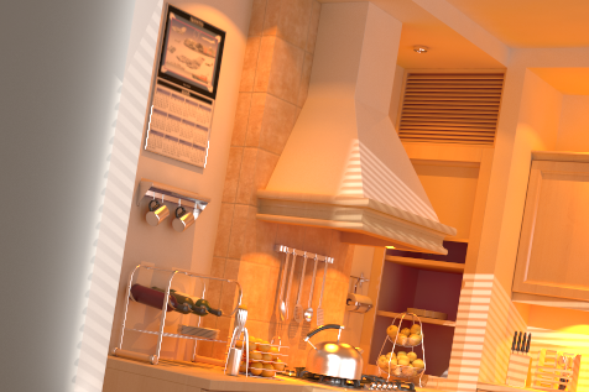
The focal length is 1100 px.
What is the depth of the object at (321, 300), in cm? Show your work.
Edges: (327, 257), (317, 326)
Physical span: about 34.0 cm
Apparent span = sqrt((327 - 317)^2 + (326 - 257)^2) = 70 px
Depth = focal length * physical span / apparent span = 1100 * 34.0 / 70 = 534.3 cm
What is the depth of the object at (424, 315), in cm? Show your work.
Edges: (406, 310), (447, 317)
Physical span: about 22.5 cm
Apparent span = sqrt((447 - 406)^2 + (317 - 310)^2) = 42 px
Depth = focal length * physical span / apparent span = 1100 * 22.5 / 42 = 589.3 cm
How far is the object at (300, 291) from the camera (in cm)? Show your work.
Edges: (305, 255), (296, 321)
Physical span: about 31.4 cm
Apparent span = sqrt((305 - 296)^2 + (321 - 255)^2) = 67 px
Depth = focal length * physical span / apparent span = 1100 * 31.4 / 67 = 515.5 cm
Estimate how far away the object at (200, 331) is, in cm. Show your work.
Edges: (179, 329), (217, 334)
Physical span: about 16.1 cm
Apparent span = sqrt((217 - 179)^2 + (334 - 329)^2) = 38 px
Depth = focal length * physical span / apparent span = 1100 * 16.1 / 38 = 466.1 cm
